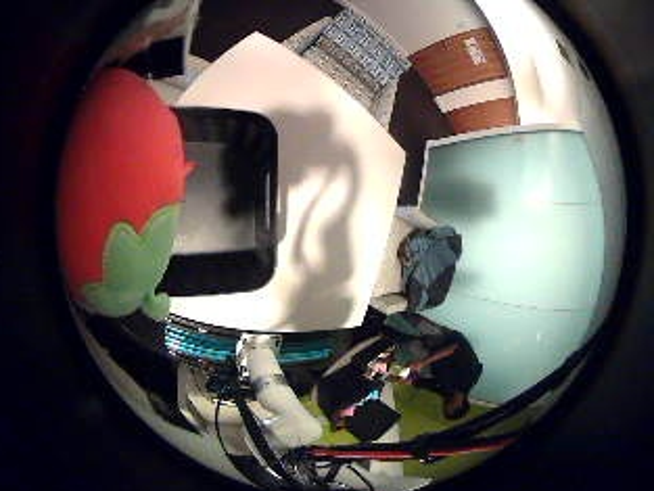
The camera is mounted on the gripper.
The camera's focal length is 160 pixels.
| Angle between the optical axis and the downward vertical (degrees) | 34 |
